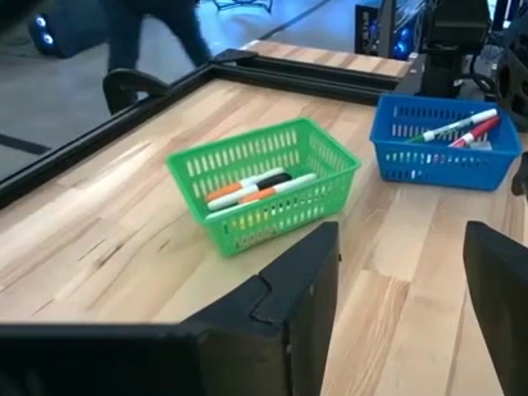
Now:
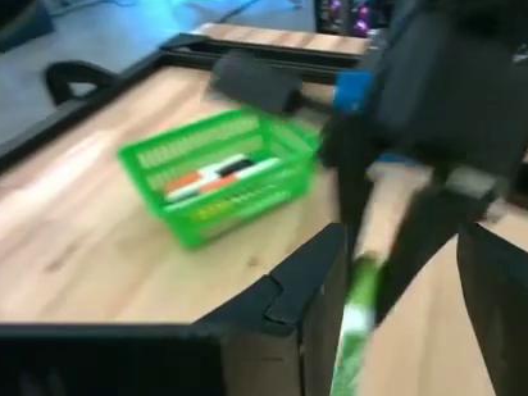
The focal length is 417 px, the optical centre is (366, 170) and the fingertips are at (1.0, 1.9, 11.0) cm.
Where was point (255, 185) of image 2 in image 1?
[293, 199]
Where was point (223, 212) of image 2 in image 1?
[261, 222]
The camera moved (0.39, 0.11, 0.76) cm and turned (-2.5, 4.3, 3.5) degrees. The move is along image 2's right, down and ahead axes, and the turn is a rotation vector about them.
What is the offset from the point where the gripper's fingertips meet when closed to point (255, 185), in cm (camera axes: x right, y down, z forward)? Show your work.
In image 1: (293, 199)
Lens distortion: small
Without the rotation = (293, 199) rotated by (2.5, -4.3, -3.5) degrees = (262, 187)
Disparity in x = 262 - 255 = 7 px, too small to triangulate
Estimated depth ≈ 34.9 cm
Right of the camera = (x - centre x) * depth / focal length = (255 - 366) * 34.9 / 417 = -9.3 cm
Down from the camera = (y - centre y) * depth / focal length = (185 - 170) * 34.9 / 417 = 1.3 cm
Offset = (right, down, depth) - fingertips = (-9.3, 1.3, 34.9) - (1.0, 1.9, 11.0) = (-10.3, -0.6, 23.9) cm
Would closing now pinch that exact spot? no
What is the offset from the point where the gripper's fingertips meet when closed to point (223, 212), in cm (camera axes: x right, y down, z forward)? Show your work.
In image 1: (261, 222)
Lens distortion: small
Without the rotation = (261, 222) rotated by (2.5, -4.3, -3.5) degrees = (231, 212)
Disparity in x = 231 - 223 = 8 px, too small to triangulate
Estimated depth ≈ 34.3 cm
Right of the camera = (x - centre x) * depth / focal length = (223 - 366) * 34.3 / 417 = -11.8 cm
Down from the camera = (y - centre y) * depth / focal length = (212 - 170) * 34.3 / 417 = 3.5 cm
Offset = (right, down, depth) - fingertips = (-11.8, 3.5, 34.3) - (1.0, 1.9, 11.0) = (-12.8, 1.6, 23.3) cm
Would closing now pinch that exact spot? no
